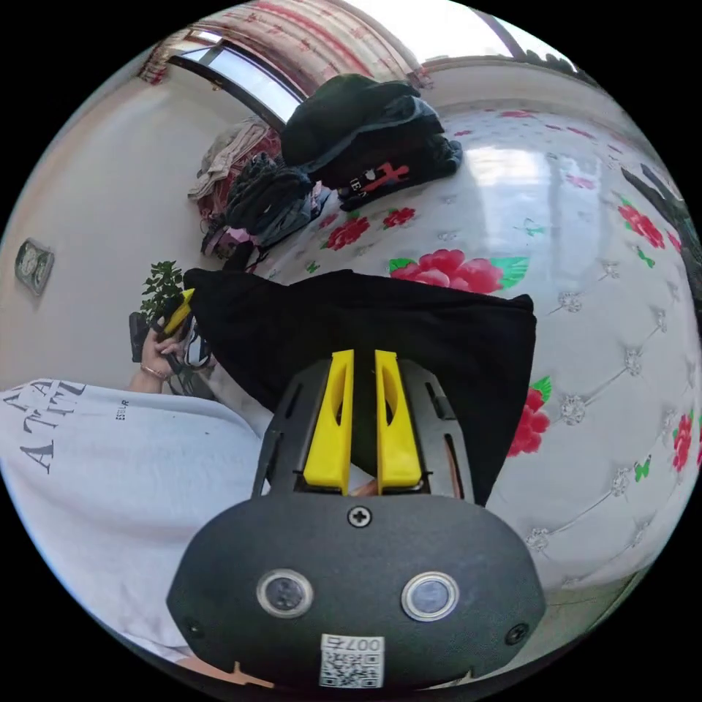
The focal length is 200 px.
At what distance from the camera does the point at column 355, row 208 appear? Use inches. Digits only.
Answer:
24.7
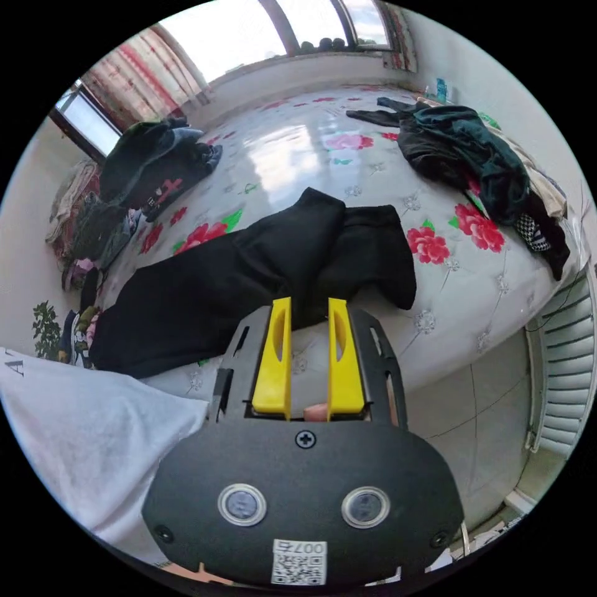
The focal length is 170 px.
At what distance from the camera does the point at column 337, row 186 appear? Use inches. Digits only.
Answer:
14.5
